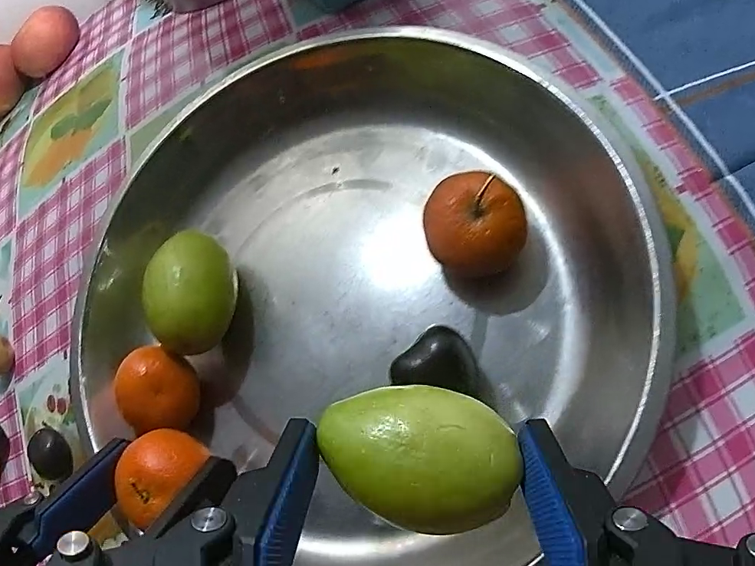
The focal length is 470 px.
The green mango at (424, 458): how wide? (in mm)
It measures about 49 mm.
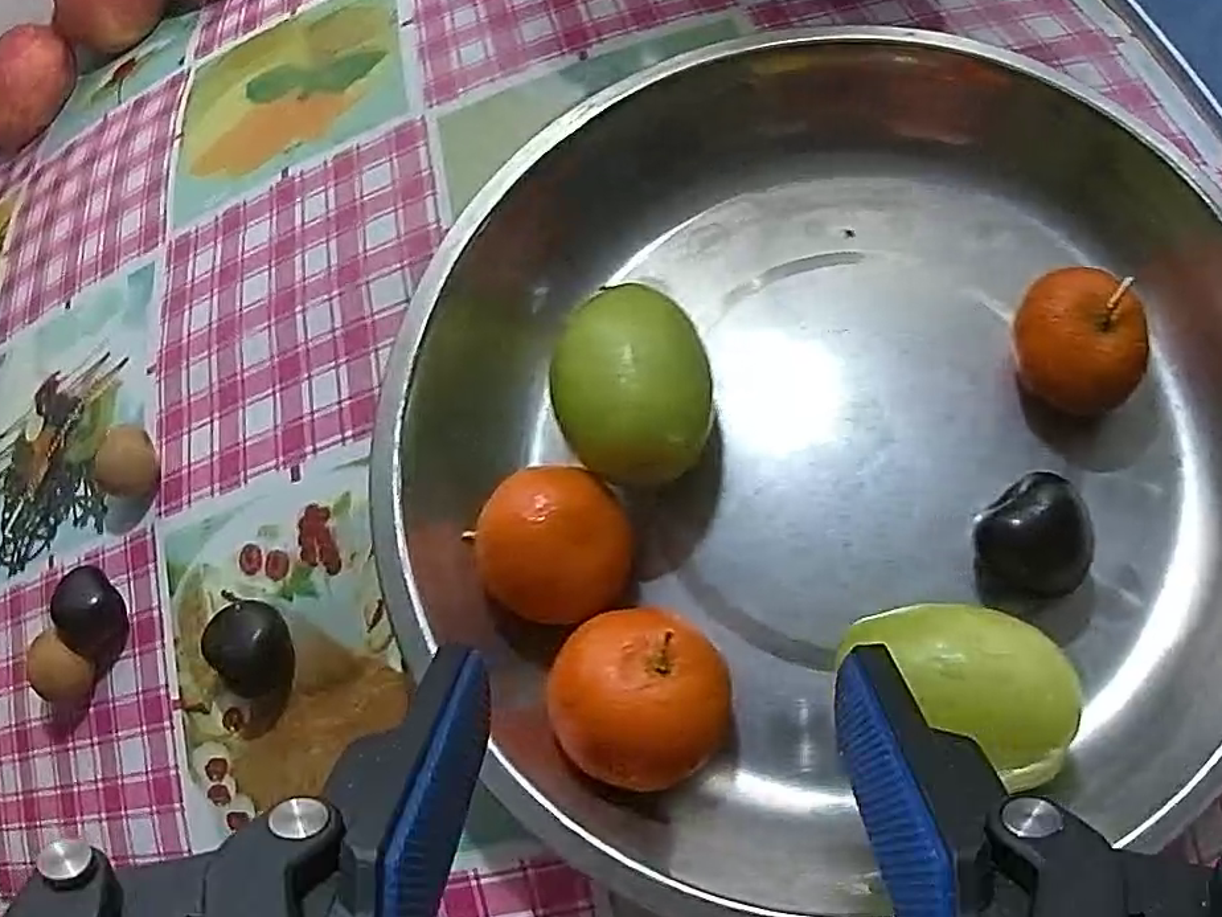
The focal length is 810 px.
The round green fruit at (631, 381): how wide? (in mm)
It measures about 37 mm.
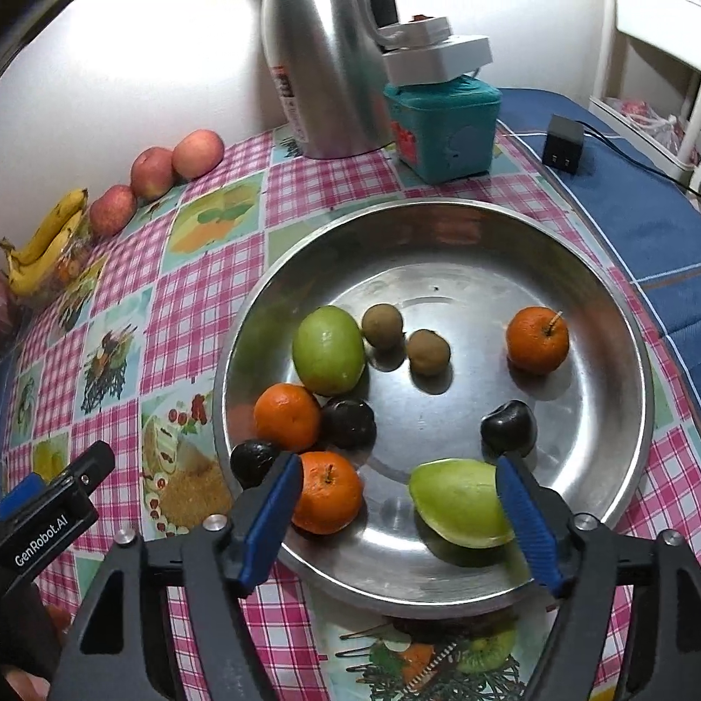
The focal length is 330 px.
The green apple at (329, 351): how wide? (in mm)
It measures about 37 mm.
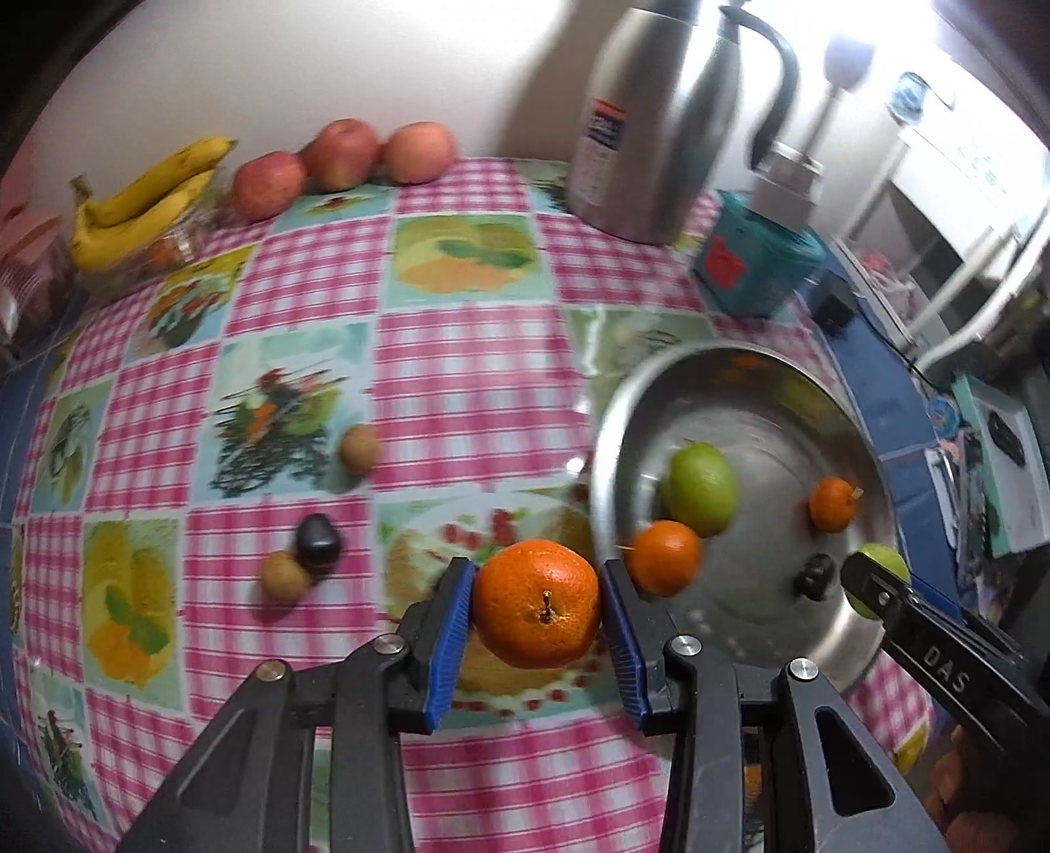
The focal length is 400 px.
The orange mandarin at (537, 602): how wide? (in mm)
It measures about 33 mm.
